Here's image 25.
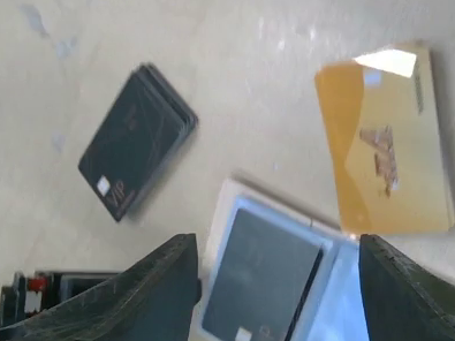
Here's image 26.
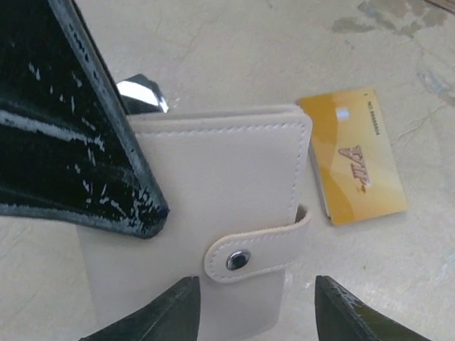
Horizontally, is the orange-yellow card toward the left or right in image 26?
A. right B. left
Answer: A. right
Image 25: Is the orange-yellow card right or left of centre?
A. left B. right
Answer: B. right
